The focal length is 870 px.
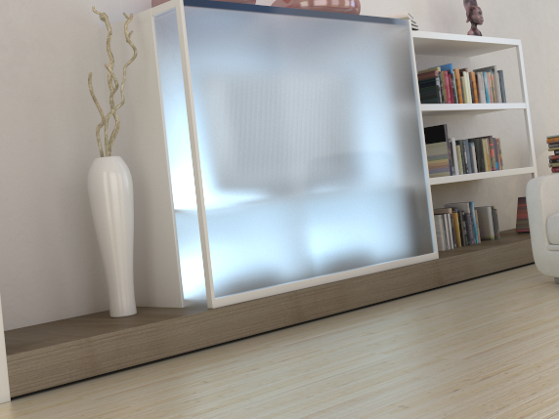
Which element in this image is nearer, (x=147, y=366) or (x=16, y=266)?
(x=147, y=366)

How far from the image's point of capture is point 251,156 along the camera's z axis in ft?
13.3

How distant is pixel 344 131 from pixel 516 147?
2857 mm

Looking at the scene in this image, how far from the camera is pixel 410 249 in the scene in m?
4.83

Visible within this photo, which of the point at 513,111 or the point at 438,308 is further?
the point at 513,111

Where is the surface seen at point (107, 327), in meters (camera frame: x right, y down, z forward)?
(-0.71, 0.49, 3.63)

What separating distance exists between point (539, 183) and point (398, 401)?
242 centimetres

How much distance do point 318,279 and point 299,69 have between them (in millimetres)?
1053

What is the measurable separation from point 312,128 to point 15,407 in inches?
79.3

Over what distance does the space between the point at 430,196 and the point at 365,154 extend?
1.94 ft

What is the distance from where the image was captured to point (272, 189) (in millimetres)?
4144

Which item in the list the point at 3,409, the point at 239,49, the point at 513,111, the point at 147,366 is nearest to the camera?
the point at 3,409

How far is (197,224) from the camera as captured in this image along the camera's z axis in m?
3.89

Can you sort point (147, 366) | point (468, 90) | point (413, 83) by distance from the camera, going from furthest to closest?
point (468, 90)
point (413, 83)
point (147, 366)

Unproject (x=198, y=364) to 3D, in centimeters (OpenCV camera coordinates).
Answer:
(-32, 61, 346)

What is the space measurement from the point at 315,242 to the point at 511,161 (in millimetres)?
3079

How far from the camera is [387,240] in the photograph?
469 cm

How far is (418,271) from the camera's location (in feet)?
15.8

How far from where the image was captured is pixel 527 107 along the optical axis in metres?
6.20

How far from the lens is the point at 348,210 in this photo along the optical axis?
4.50 metres

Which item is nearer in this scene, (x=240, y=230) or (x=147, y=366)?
(x=147, y=366)

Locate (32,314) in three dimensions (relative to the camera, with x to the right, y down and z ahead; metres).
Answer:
(-1.13, 0.47, 4.01)

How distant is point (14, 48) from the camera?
4014mm
